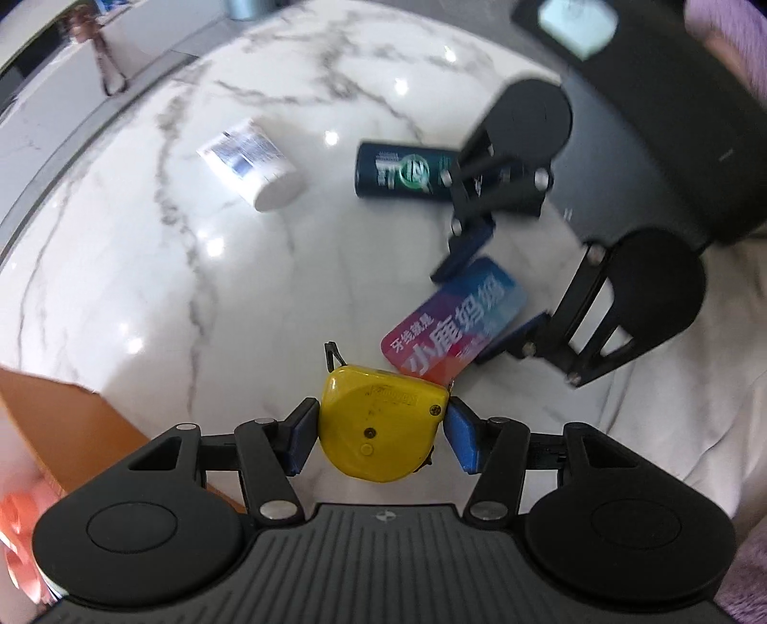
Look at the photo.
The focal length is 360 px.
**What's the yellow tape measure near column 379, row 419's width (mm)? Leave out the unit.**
42

